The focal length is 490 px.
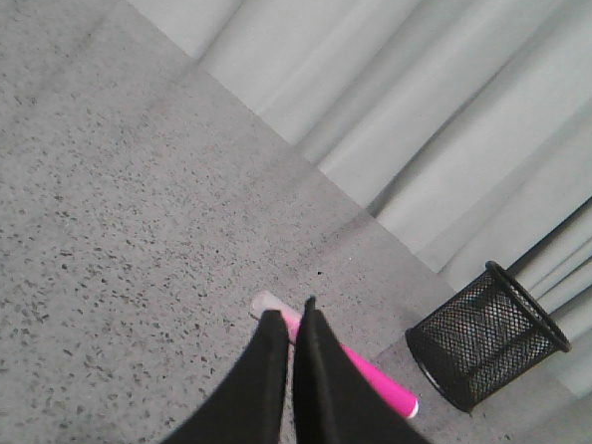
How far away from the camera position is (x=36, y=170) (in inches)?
9.10

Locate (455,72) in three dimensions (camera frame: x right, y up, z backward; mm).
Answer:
(189, 177, -578)

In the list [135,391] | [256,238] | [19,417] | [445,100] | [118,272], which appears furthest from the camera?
[445,100]

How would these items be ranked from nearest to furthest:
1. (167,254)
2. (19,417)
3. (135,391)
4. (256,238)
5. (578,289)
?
(19,417)
(135,391)
(167,254)
(256,238)
(578,289)

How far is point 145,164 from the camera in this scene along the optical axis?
30.9 cm

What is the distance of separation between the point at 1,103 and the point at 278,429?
24.8 centimetres

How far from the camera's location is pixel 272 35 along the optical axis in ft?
1.90

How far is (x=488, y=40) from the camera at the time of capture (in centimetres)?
56.0

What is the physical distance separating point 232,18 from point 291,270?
14.04 inches

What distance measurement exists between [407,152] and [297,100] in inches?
6.44

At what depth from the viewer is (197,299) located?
250 millimetres

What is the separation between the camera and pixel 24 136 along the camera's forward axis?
242 millimetres

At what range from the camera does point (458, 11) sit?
0.57 m

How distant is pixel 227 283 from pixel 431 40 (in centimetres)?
43.8

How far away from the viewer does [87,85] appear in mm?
329

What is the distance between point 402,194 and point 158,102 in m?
0.38

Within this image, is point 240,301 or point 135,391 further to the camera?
point 240,301

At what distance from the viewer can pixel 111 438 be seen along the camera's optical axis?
6.50 inches

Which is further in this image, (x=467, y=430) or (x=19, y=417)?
(x=467, y=430)

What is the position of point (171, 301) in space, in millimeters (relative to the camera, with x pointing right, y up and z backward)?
(-59, -37, -235)

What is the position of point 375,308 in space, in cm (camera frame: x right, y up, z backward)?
(6.8, -7.4, -42.7)

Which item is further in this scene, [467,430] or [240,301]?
[467,430]

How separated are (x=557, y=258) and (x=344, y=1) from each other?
478 millimetres
